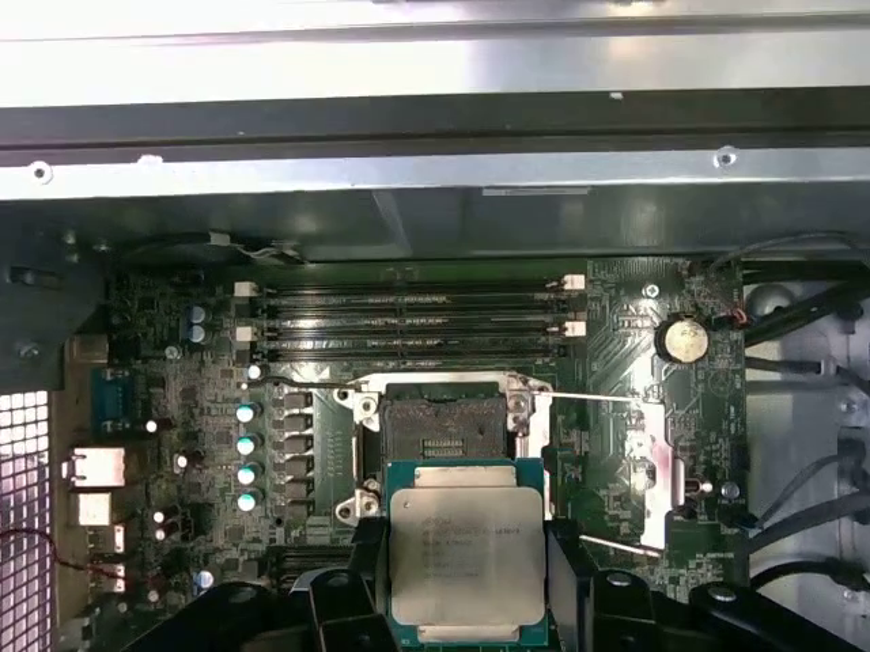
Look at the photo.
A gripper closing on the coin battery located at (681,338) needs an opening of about 2.4 centimetres.
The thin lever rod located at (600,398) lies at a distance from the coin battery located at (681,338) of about 4.6 centimetres.
